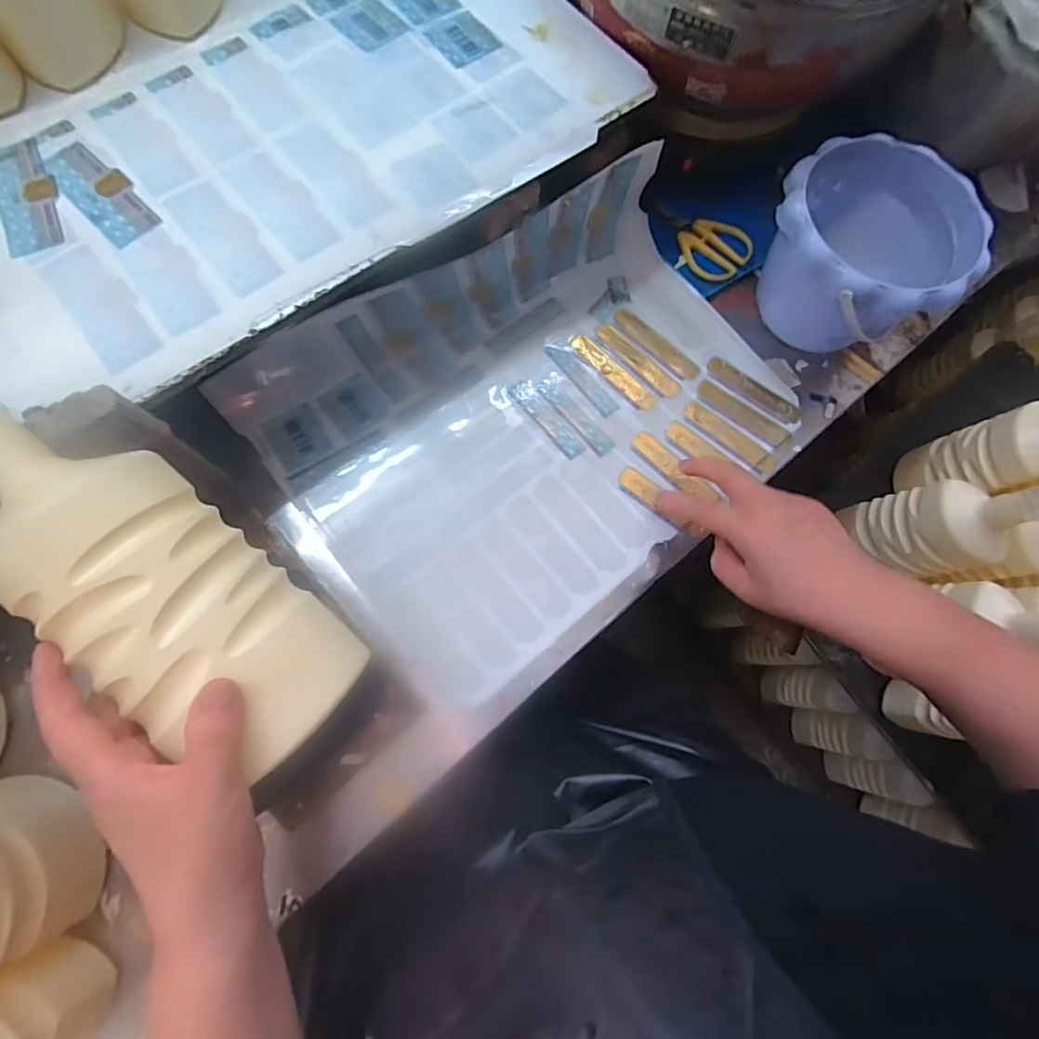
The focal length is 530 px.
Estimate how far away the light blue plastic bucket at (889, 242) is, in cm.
44.8
